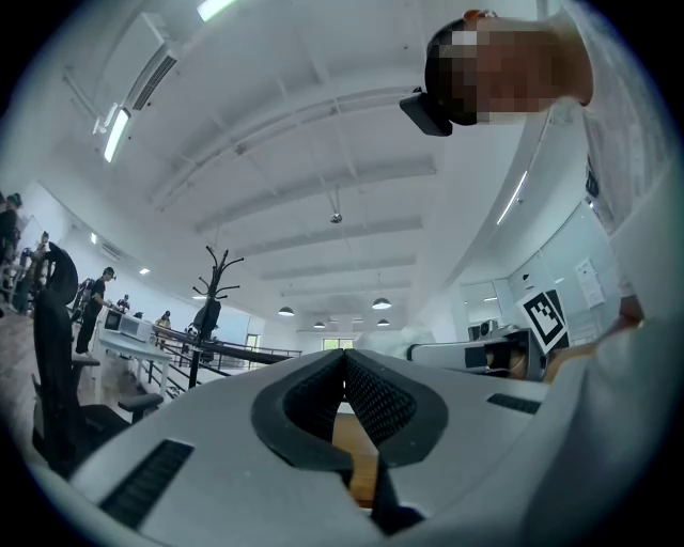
Find the distance between point (218, 251) and the camera. Round it. Spell it out. -> Four hundred thirty-nine centimetres
Find the distance between point (297, 270) and the camera. Round it. Spell it out. -> Five hundred eighty-six centimetres
Find the distance between point (392, 297) and the camera. Round it. Spell it out. -> Six hundred ninety-five centimetres
Find the distance between point (353, 231) and the camera. Round it. Spell it out. -> Four hundred eighteen centimetres
